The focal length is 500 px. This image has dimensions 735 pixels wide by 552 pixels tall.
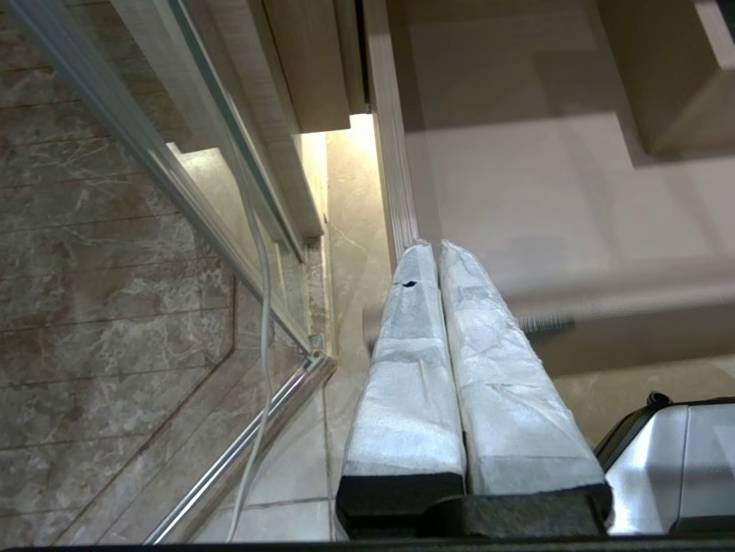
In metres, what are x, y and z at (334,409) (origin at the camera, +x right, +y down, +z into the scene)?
(-0.043, 0.177, 0.656)

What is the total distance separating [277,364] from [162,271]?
0.742 ft

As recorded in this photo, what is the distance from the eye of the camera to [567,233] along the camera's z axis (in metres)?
0.453

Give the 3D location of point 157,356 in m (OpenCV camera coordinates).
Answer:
(-0.284, 0.109, 0.676)

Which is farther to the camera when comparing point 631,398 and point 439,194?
point 631,398

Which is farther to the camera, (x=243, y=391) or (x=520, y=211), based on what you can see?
(x=243, y=391)

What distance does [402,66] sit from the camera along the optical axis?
0.531 m

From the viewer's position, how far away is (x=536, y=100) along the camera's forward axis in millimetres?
506

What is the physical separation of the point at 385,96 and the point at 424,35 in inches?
8.26

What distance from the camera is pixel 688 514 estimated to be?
37.5cm

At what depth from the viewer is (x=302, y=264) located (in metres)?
0.693

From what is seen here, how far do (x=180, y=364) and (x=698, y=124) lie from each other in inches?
25.50

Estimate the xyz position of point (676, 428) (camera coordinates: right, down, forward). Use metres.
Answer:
(0.262, 0.130, 0.401)

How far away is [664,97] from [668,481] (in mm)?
328

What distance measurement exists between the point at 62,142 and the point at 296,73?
0.530 metres

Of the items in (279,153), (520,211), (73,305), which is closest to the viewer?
(520,211)

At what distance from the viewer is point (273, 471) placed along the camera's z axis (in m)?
0.631

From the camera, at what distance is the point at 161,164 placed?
0.248m

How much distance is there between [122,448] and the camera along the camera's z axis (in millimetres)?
629

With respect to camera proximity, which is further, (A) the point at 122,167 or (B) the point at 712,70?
(A) the point at 122,167

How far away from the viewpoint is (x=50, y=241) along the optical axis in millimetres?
750

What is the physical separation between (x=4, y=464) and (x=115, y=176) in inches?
16.76

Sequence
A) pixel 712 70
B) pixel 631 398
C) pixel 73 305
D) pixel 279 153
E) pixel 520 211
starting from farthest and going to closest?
pixel 73 305 > pixel 631 398 > pixel 279 153 > pixel 520 211 > pixel 712 70
